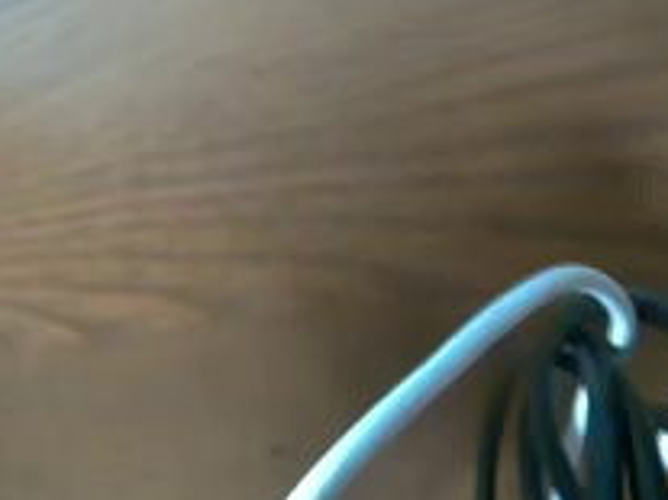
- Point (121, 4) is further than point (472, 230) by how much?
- Around 7.6 inches deeper.
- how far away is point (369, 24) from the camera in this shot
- It's roughly 14.9 inches from the lens.
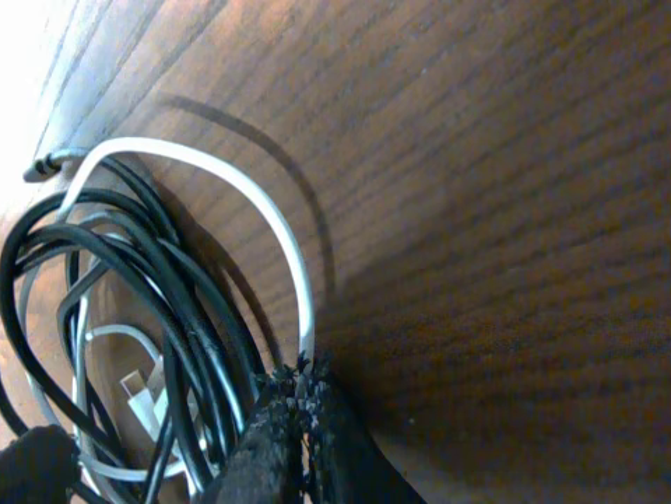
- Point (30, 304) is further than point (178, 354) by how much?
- Around 5.6 inches deeper.
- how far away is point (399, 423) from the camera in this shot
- It's roughly 3.3 inches from the lens.
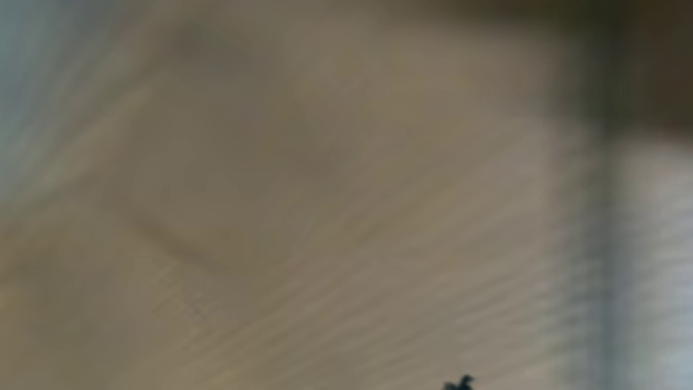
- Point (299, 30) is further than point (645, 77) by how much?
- Around 1.9 inches deeper.
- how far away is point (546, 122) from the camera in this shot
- It's roughly 6.0 inches from the lens.
